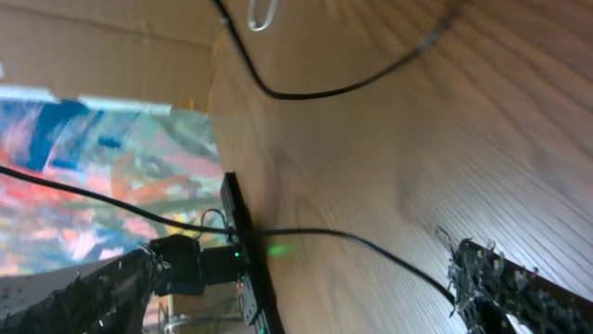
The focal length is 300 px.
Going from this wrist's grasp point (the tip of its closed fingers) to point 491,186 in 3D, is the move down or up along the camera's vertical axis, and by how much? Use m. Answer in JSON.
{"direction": "up", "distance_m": 0.022}

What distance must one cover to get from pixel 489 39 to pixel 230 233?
0.497 m

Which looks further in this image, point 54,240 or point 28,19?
point 54,240

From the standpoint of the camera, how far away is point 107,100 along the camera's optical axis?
838mm

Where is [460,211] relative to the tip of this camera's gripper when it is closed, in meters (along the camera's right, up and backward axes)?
(0.113, 0.004, -0.107)

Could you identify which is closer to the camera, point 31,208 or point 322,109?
point 322,109

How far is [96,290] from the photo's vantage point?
69 millimetres

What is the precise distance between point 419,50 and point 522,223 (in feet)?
0.466

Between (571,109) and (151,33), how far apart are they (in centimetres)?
86.3

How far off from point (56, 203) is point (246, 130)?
58.3cm

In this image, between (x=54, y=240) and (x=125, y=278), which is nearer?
(x=125, y=278)

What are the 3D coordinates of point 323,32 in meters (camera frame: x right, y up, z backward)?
(0.036, 0.158, -0.354)

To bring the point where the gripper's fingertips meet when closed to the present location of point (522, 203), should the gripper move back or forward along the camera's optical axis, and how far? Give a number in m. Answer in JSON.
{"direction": "forward", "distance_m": 0.075}

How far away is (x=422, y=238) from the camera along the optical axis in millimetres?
230

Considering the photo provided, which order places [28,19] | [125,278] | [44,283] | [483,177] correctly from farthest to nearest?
[28,19] → [44,283] → [483,177] → [125,278]

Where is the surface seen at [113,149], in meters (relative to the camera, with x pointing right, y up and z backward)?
(-0.562, 0.049, -0.932)

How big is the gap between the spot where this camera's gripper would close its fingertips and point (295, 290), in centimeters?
34.0

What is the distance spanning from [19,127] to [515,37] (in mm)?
1091

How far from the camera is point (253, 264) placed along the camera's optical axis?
1.656 ft

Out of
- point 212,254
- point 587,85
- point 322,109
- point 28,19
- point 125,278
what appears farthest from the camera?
point 28,19

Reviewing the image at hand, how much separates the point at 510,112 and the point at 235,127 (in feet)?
1.797

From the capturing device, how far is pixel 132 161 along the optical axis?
0.964m

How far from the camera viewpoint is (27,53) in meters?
0.710

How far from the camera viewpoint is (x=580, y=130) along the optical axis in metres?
0.148

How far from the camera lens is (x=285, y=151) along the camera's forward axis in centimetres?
44.0

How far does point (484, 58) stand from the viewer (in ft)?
0.623

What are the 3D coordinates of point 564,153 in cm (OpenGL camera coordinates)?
(14.0, 0.6, -15.3)
